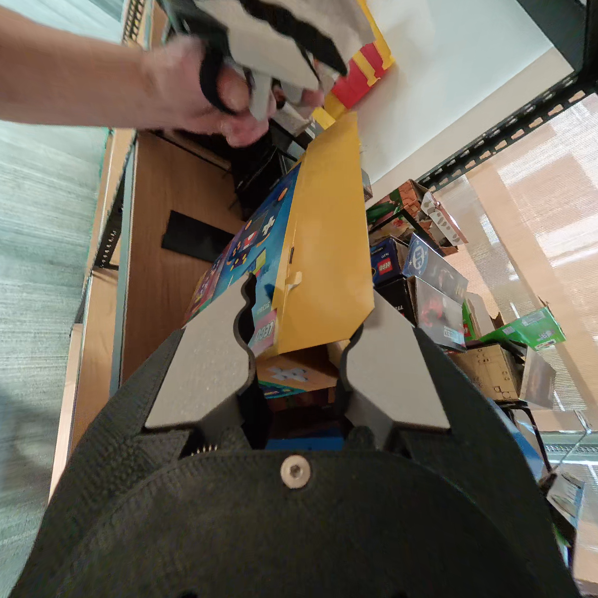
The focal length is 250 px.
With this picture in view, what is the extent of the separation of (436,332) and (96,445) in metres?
0.262

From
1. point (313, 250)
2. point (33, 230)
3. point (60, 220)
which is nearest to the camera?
point (313, 250)

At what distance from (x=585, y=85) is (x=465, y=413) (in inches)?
29.99

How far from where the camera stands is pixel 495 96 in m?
0.588

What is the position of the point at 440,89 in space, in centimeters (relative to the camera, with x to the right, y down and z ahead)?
(39.2, -57.9, 69.5)

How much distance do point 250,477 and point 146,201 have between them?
42.8 centimetres

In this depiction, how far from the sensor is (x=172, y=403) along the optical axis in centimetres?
6.6

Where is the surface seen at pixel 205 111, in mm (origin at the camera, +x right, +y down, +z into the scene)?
(-94, -189, 252)

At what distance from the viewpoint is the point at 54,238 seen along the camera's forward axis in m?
1.251

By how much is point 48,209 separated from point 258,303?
175.2cm

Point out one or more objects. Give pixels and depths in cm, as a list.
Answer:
- wooden shelf board [168, 291]: 34.6 cm
- green box [524, 327]: 36.2 cm

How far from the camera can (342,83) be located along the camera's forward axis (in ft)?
2.777

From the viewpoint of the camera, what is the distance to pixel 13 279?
1.099m

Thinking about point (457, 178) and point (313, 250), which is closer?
point (313, 250)

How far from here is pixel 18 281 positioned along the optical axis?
3.638ft

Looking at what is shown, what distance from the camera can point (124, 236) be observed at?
371mm

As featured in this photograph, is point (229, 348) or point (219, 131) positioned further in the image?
point (219, 131)

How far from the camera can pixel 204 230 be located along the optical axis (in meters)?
0.423
